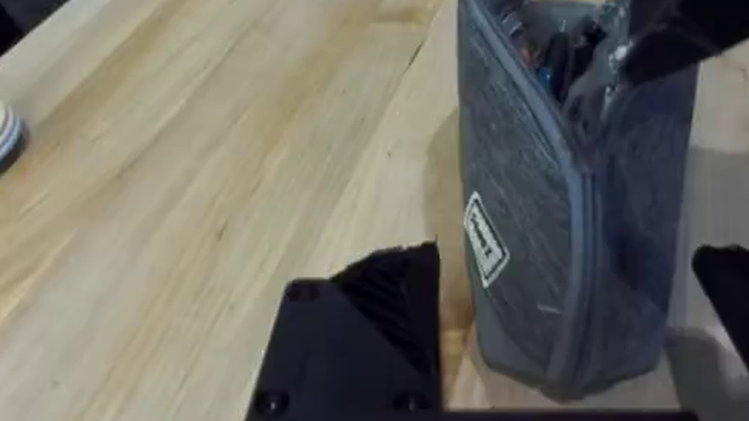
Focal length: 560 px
What's the grasp width for the bag at column 573, row 161 (cm)? Leave out the unit.
9.1
